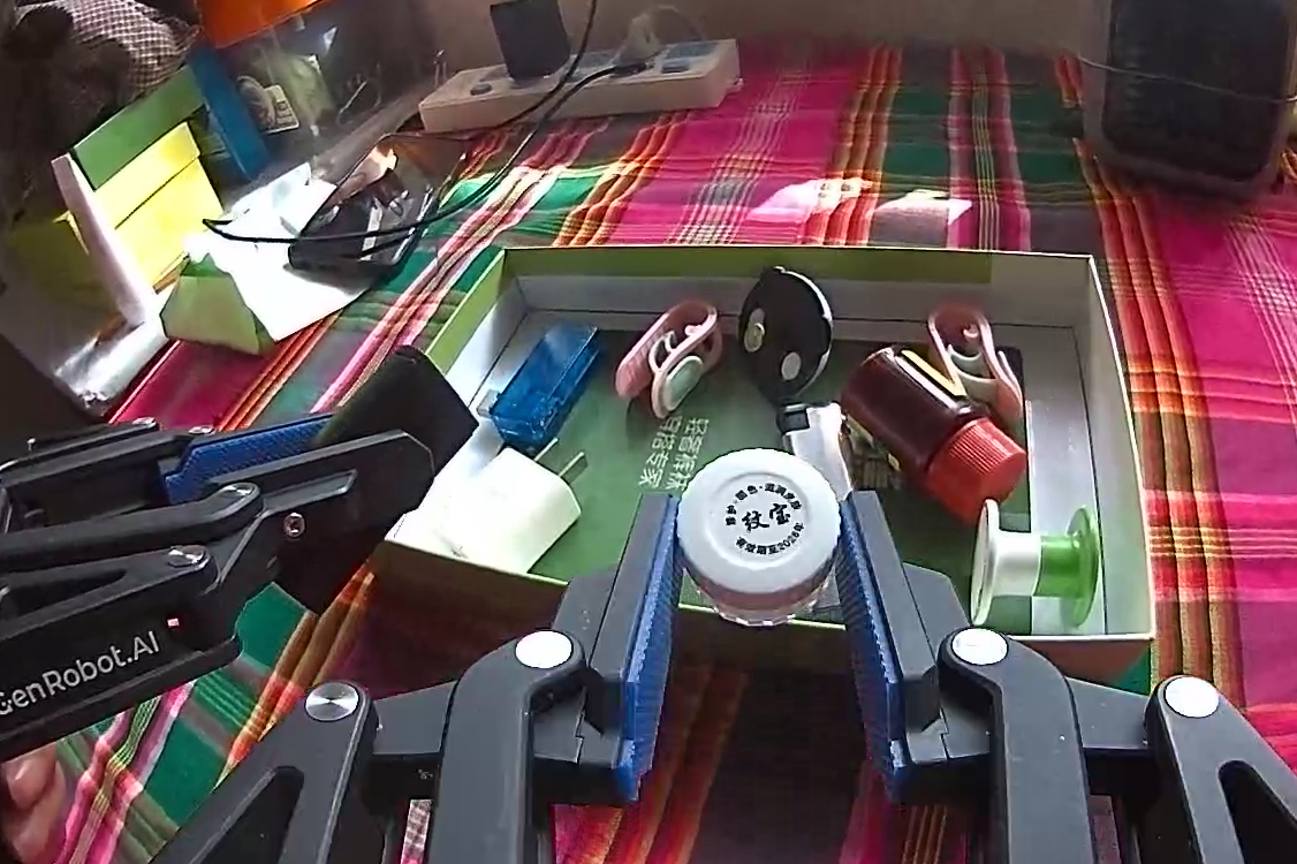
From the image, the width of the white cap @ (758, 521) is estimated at 2.5 cm.
